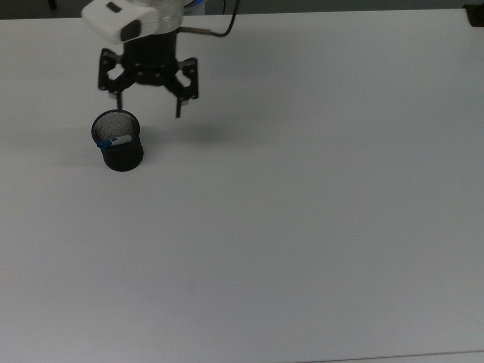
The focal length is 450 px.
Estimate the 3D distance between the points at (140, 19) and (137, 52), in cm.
6.5
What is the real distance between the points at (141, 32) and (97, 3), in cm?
6.2
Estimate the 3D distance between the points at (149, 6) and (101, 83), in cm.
17.1
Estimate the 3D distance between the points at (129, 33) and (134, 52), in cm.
5.9
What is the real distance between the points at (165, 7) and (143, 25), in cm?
3.5
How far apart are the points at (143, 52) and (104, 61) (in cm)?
7.3
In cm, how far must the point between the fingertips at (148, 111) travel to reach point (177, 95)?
6.7
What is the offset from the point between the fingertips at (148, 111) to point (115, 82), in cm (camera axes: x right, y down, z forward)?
-4.4, -3.7, -4.1
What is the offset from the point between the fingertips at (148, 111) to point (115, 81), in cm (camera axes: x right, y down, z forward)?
-4.5, -3.8, -4.1
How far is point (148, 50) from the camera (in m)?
0.598
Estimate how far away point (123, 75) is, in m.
0.674
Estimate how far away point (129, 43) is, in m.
0.601
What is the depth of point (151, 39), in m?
0.585
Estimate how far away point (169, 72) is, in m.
0.657
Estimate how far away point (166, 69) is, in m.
0.652
